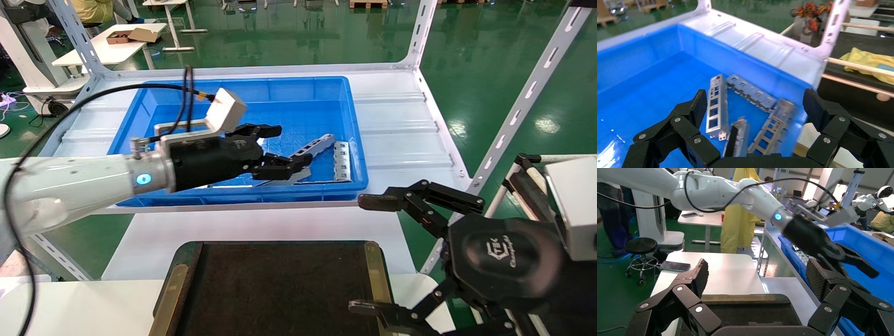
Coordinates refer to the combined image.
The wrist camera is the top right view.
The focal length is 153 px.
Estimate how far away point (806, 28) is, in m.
1.119
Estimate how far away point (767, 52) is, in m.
0.464
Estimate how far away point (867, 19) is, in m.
2.417
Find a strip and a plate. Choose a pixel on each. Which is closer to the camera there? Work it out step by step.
Strip: pixel (736, 140), depth ≈ 22.9 cm
Plate: pixel (751, 92), depth ≈ 31.0 cm
Depths: 22.9 < 31.0
Answer: strip
